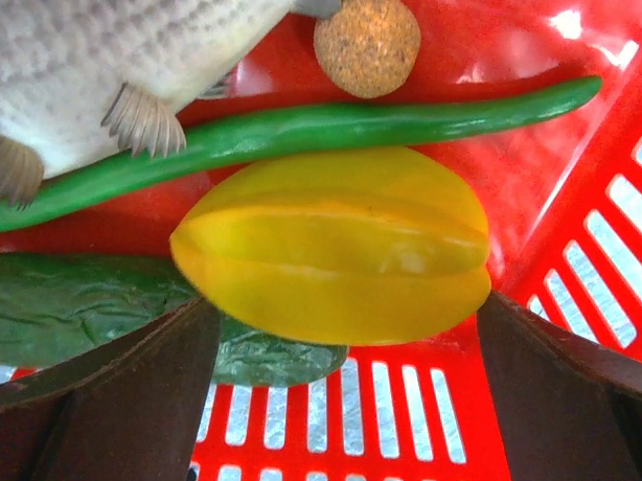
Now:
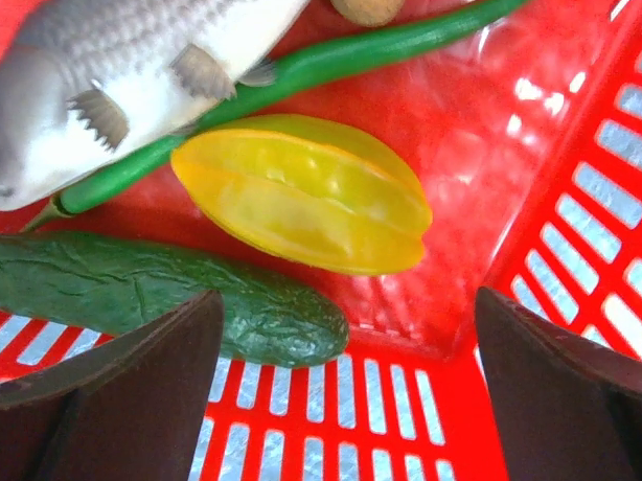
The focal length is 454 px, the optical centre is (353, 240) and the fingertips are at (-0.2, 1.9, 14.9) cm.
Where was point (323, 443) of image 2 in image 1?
[327, 479]
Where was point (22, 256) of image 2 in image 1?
out of view
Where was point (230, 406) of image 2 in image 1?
[218, 443]
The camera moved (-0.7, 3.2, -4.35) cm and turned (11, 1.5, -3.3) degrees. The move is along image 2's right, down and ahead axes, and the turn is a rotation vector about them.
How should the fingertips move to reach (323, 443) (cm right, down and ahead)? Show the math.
Same point in image 1: (327, 479)
Lens distortion: small
Corrected for the turn = (327, 479) rotated by (-11, -1.5, 3.3) degrees = (292, 603)
Disparity in y = 603 - 443 = 160 px
Pixels from centre = 603 - 240 = 363 px
Depth = (focal length · move down - pixels from centre · move ahead) / disparity = (454 · 3.2 - 363 · (-4.35)) / 160 = (1452.8 - (-1579.05)) / 160 = 3031.85 / 160 = 18.9 cm
Right of the camera = (x - centre x) · depth / focal length = (323 - 353) · 18.9 / 454 = -1.2 cm
Down from the camera = (y - centre y) · depth / focal length = (443 - 240) · 18.9 / 454 = 8.5 cm
From the fingertips = (right, down, depth) - fingertips = (-1.2, 8.5, 18.9) - (-0.2, 1.9, 14.9) = (-1.0, 6.6, 4.0) cm
Between the fingers? no
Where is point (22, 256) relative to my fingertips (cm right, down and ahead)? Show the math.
Same point in image 1: out of view, so can't triangulate
Depth ≈ 17.7 cm
Right of the camera ≈ -13.1 cm
Down from the camera ≈ 0.6 cm
From the fingertips = (right, down, depth) - fingertips = (-13.1, 0.6, 17.7) - (-0.2, 1.9, 14.9) = (-12.9, -1.3, 2.8) cm
Between the fingers? no
